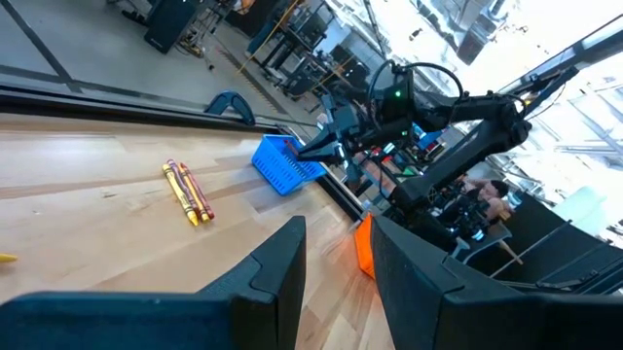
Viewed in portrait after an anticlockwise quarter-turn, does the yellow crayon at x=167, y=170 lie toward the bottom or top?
Bottom
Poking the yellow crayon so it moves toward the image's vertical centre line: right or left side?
Left
